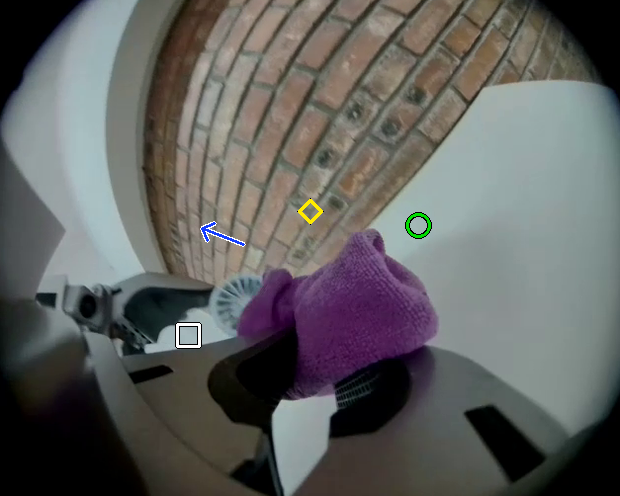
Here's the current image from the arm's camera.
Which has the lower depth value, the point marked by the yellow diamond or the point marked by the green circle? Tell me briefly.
Closer: the point marked by the green circle
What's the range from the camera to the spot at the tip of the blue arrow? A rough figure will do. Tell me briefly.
Looks like 427mm.
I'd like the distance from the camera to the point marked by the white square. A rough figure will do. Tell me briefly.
Roughly 863mm from the viewpoint.
